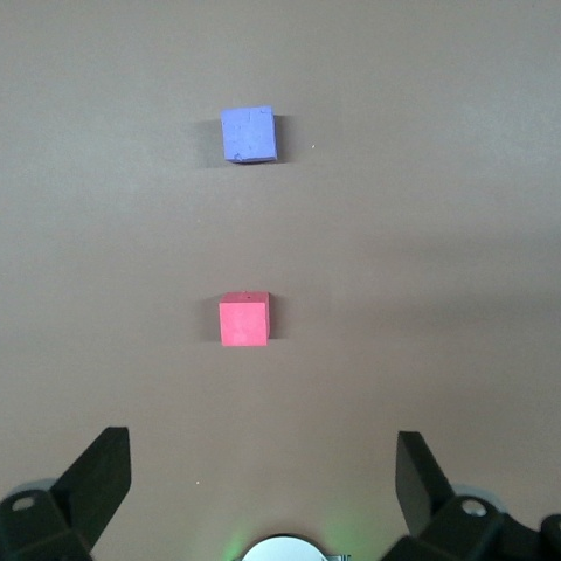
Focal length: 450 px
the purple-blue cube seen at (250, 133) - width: 6 cm
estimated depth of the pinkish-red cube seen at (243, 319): 59 cm
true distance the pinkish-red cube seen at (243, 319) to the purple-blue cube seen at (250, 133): 23 cm
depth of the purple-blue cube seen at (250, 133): 54 cm
